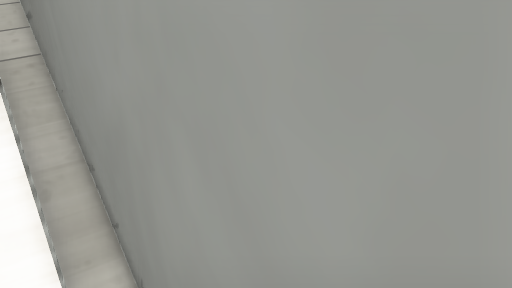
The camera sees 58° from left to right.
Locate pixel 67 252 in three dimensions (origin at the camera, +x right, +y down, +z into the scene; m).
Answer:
(-0.374, 0.215, 0.917)

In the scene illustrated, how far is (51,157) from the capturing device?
1.068 meters

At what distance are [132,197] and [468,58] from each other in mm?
606

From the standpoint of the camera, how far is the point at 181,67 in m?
0.350

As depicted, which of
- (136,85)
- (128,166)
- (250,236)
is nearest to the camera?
(250,236)

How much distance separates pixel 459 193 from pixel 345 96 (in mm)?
60

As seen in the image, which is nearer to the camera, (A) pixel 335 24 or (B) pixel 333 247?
(A) pixel 335 24

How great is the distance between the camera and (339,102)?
195 mm

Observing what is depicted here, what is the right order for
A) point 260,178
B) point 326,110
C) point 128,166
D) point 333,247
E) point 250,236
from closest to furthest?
point 326,110, point 333,247, point 260,178, point 250,236, point 128,166

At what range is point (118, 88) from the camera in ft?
1.841

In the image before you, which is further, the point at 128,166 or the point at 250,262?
the point at 128,166

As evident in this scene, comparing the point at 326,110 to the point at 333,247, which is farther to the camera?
the point at 333,247

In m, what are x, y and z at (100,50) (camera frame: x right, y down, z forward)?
(-0.199, -0.120, 0.592)

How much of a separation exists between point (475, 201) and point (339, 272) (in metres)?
0.100

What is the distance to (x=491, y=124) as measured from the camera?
0.444 ft

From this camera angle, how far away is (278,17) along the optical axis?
0.712 ft

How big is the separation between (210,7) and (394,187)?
0.161 m

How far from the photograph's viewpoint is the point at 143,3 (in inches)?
15.24

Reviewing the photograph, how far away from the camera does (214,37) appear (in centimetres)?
28.4

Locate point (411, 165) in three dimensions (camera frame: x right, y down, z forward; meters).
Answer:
(0.057, 0.008, 0.168)

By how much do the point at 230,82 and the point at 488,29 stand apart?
17.3cm

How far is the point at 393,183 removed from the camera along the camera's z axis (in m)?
0.179

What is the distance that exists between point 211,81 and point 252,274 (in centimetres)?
14.3
